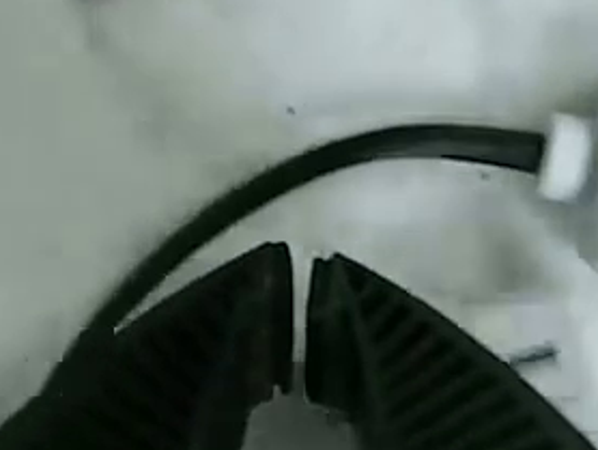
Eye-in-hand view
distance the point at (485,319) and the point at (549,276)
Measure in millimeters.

12

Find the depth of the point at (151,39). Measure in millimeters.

137

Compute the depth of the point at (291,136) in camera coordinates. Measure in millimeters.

138

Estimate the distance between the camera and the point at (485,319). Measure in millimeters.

136

